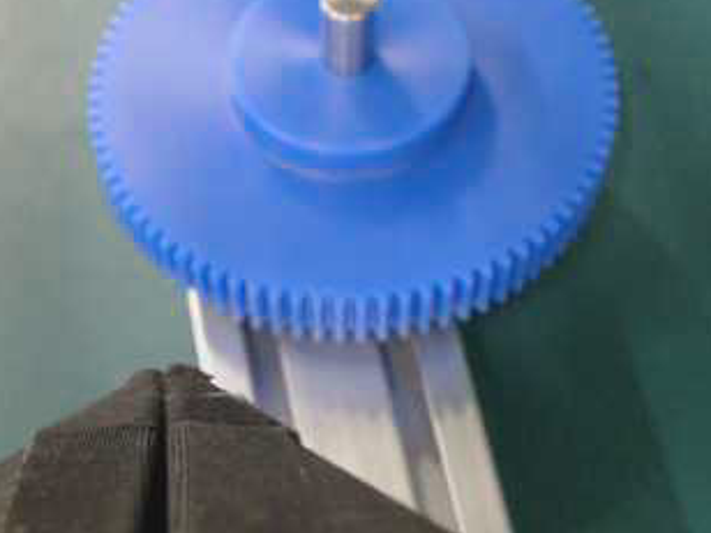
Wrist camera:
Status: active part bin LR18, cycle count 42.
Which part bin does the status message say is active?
The active part bin is LR18.
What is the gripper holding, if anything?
Nothing
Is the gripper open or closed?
Closed
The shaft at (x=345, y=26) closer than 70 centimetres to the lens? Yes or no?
Yes
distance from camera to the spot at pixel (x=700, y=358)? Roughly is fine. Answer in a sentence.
From the lens, the spot at pixel (x=700, y=358) is about 37 centimetres away.
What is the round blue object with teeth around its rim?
A gear
